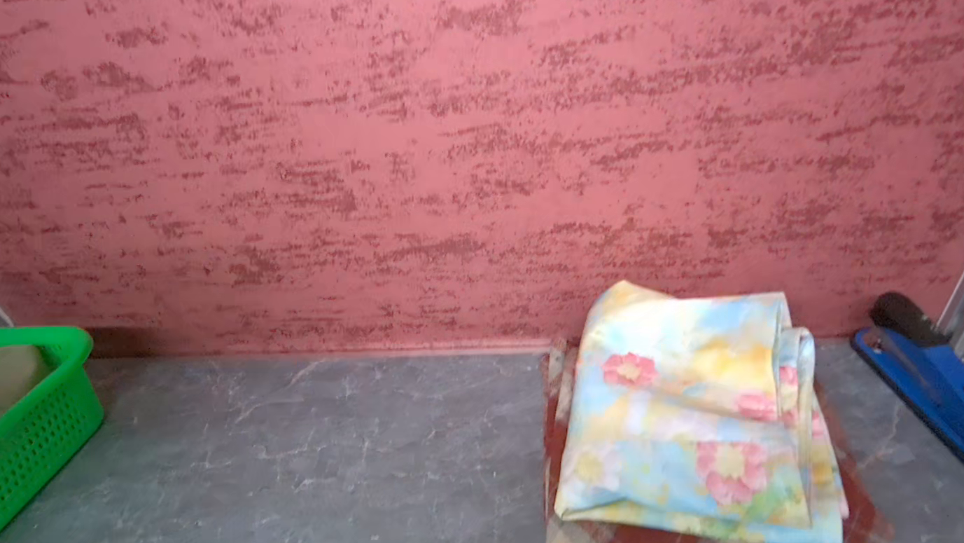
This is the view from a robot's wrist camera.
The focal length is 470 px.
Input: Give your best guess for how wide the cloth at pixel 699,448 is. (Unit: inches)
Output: about 7.4 inches
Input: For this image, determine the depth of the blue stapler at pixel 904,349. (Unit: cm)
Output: about 42.4 centimeters
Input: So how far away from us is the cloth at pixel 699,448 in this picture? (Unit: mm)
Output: about 324 millimeters
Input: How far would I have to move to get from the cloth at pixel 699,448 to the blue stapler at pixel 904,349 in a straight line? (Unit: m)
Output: about 0.253 meters
